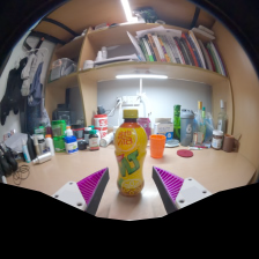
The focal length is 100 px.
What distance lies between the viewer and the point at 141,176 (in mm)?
211

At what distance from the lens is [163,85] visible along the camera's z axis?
31.08 inches

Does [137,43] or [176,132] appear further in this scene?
[176,132]

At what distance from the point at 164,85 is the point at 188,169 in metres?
0.723

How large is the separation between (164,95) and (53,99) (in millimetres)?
978

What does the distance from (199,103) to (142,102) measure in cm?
46.8

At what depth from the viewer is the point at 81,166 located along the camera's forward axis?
354 mm

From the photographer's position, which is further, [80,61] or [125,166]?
[80,61]

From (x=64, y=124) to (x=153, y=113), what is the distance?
684 millimetres

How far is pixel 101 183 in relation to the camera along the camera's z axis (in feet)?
0.348

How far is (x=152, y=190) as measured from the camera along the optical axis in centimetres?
23.4

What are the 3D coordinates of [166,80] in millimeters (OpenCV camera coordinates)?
(326, -429, 777)

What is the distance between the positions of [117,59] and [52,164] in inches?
21.47

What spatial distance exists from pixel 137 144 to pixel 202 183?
0.845 feet

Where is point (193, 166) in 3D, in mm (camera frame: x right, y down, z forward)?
(254, 148, 325)

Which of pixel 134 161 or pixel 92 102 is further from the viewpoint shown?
pixel 92 102

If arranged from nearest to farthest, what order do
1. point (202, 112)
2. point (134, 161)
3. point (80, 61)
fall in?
1. point (134, 161)
2. point (80, 61)
3. point (202, 112)

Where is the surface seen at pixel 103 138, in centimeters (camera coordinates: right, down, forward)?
(-15.7, 5.4, 58.0)

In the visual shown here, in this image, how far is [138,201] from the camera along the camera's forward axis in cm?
19.5

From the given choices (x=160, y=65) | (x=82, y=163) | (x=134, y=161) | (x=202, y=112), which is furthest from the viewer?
(x=202, y=112)

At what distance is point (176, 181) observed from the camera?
92mm

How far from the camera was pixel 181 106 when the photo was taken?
31.43 inches

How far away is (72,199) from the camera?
0.059m
